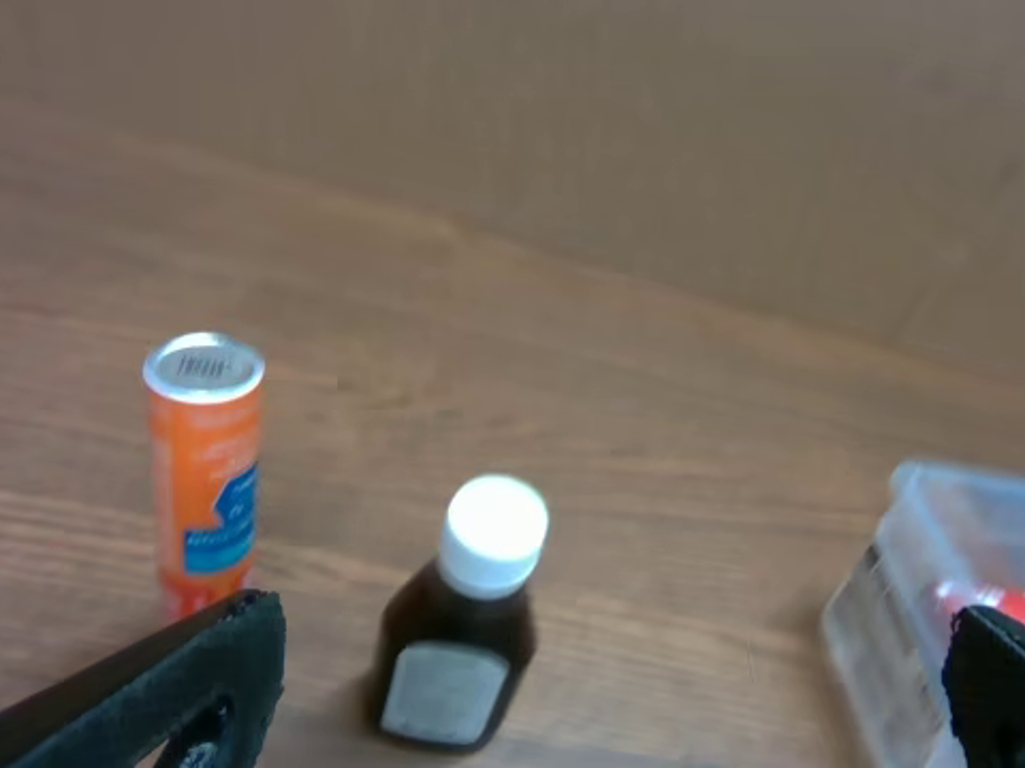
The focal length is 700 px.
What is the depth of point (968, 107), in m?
0.553
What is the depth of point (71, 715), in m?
0.061
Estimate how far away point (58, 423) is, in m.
0.310
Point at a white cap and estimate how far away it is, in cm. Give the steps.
Position in the image: (498, 515)
Opposite edges: (479, 599), (507, 476)
Apparent size = √((507 - 479)² + (599 - 476)²) = 126 px
Actual size ≈ 3.8 cm
Depth = focal length · actual size / apparent size = 700 · 3.8 / 126 = 21.1 cm
